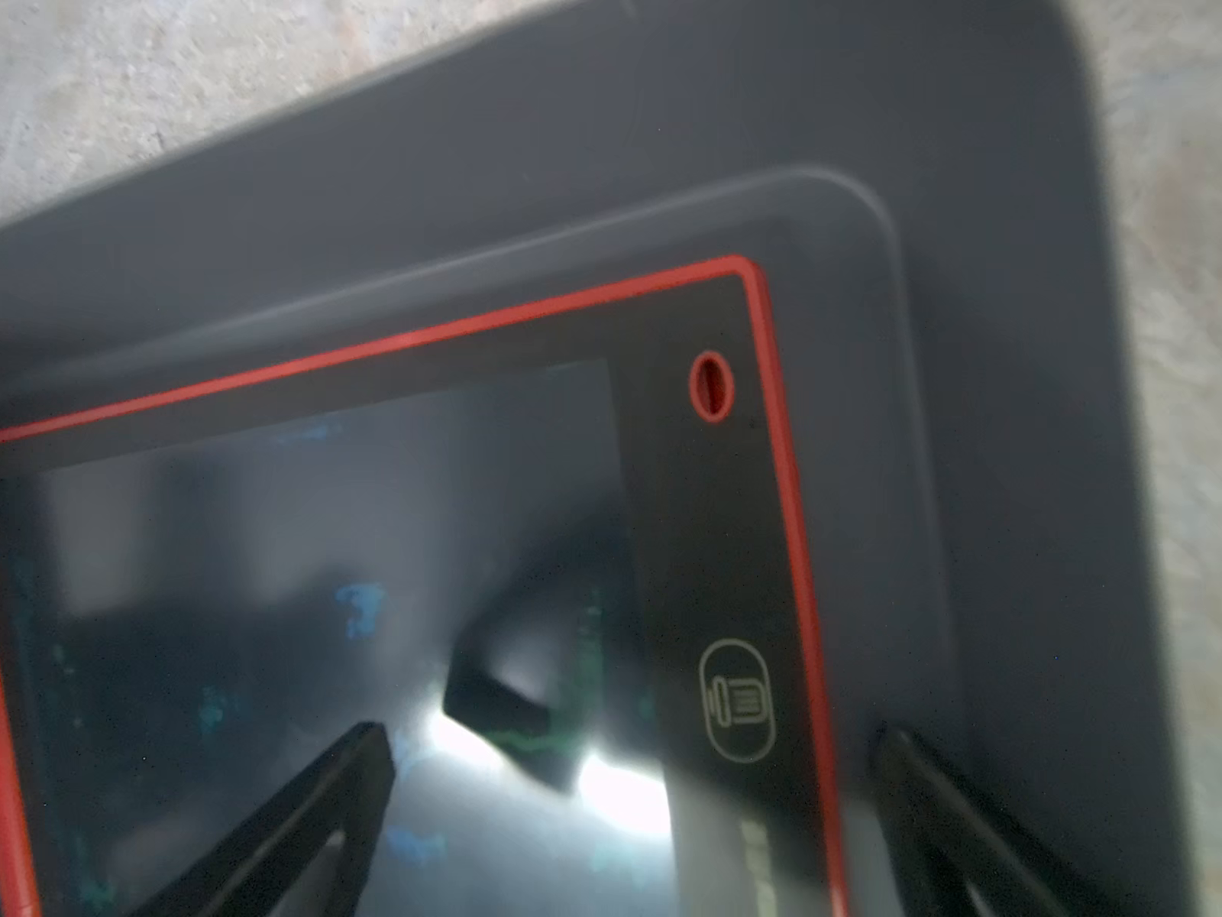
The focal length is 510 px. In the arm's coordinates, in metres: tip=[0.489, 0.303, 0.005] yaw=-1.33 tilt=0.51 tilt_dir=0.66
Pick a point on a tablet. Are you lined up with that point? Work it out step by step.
Tablet: at (248, 513)
Spot straight below the gripper: (655, 709)
Offset right in the image ≈ -0.103 m
Offset up in the image ≈ 0.037 m
Image right, in the arm's axes = (cos(yaw), sin(yaw)) = (cos(-1.33), sin(-1.33)) = (0.238, -0.971)
Image up, in the arm's axes = (-sin(yaw), cos(yaw)) = (0.971, 0.238)
Move = offset right × image right + offset up × image up = -0.103 × (0.238, -0.971) + 0.037 × (0.971, 0.238) = (0.011, 0.109) m
New position = tip + move = (0.489, 0.303) + (0.011, 0.109) = (0.500, 0.412) m
Length of the move = √(0.011² + 0.109²) = 0.110 m
Lined up (within 0.02 m)? 0.110 ≥ 0.02, so no
